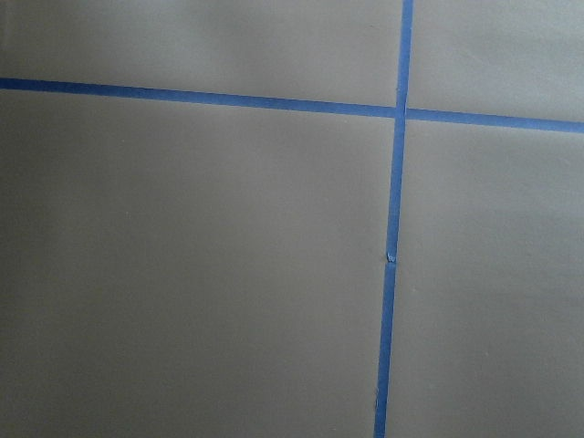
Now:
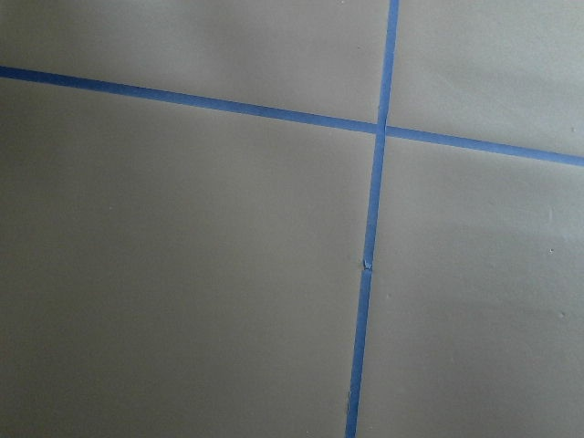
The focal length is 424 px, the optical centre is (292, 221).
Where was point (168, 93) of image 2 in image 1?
[176, 92]
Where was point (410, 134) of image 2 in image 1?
[432, 115]
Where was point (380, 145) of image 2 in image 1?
[401, 129]
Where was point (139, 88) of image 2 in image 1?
[147, 90]
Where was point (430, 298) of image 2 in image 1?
[460, 290]
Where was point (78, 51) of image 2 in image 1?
[86, 57]
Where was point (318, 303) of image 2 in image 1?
[340, 299]
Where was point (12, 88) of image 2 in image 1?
[25, 99]
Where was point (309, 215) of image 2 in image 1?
[327, 209]
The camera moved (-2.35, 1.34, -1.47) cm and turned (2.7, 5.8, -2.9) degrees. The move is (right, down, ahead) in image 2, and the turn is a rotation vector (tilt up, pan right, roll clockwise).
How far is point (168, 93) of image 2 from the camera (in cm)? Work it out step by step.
Same point in image 1: (176, 92)
Lens distortion: small
Corrected for the turn = (176, 92) rotated by (-2.7, -5.8, 2.9) degrees = (137, 103)
Shift in x = 137 - 168 = -31 px
Pixels from centre = 137 - 292 = -155 px
Depth = (focal length * move right - pixels from centre * move ahead) / shift = (424 * (-2.35) - (-155) * (-1.47)) / (-31) = (-996.4 - 227.85) / (-31) = -1224.25 / (-31) = 39.5 cm
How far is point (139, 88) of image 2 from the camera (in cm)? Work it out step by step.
Same point in image 1: (147, 90)
Lens distortion: small
Corrected for the turn = (147, 90) rotated by (-2.7, -5.8, 2.9) degrees = (106, 98)
Shift in x = 106 - 139 = -33 px
Pixels from centre = 106 - 292 = -186 px
Depth = (focal length * move right - pixels from centre * move ahead) / shift = (424 * (-2.35) - (-186) * (-1.47)) / (-33) = (-996.4 - 273.42) / (-33) = -1269.82 / (-33) = 38.5 cm
